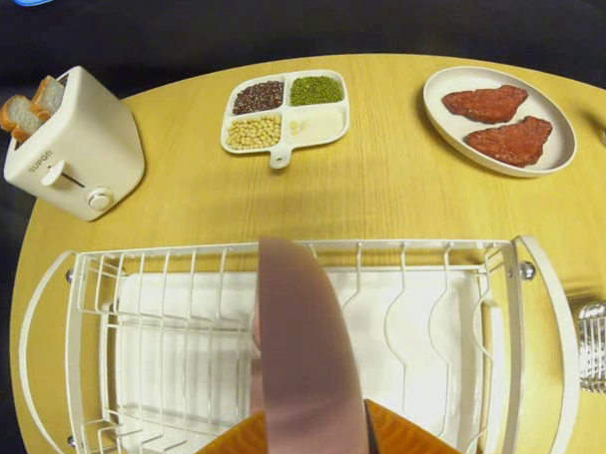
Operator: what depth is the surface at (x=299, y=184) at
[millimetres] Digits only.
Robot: 355
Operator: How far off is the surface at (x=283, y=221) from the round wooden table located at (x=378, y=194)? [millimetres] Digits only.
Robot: 104
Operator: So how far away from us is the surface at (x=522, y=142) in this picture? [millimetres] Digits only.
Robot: 311
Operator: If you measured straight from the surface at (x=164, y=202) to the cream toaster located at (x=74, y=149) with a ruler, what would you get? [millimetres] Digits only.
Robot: 142
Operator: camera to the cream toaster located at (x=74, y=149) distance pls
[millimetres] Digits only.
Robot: 276
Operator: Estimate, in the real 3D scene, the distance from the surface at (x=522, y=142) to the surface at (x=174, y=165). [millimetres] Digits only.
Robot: 432
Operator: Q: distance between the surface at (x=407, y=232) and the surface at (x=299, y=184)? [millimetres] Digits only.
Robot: 131
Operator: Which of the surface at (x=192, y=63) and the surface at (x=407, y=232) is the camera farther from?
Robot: surface at (x=192, y=63)
